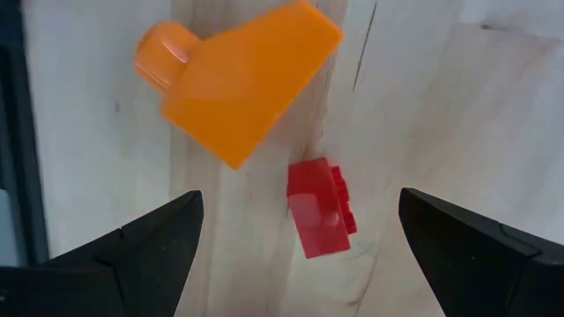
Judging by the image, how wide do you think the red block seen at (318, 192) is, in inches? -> 1.0 in
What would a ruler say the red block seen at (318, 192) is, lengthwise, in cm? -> 4.2 cm
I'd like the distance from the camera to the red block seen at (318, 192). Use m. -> 0.113 m
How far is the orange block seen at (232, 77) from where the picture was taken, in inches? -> 4.0 in
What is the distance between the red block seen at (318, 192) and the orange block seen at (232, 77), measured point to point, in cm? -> 5.4 cm
